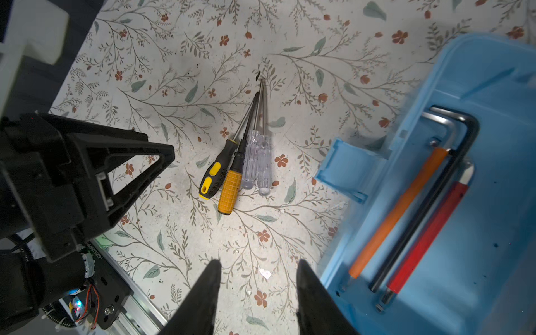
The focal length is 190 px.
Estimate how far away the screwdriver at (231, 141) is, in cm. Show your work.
Actual span: about 14.6 cm
Opposite edges: (203, 198), (252, 100)
Span in pixels = sqrt((252 - 203)^2 + (198 - 100)^2) = 110 px
Distance = focal length * actual span / span in pixels = 190 * 14.6 / 110 = 25.2 cm
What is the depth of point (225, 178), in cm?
25.7
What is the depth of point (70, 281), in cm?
28.0
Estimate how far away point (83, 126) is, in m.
0.162
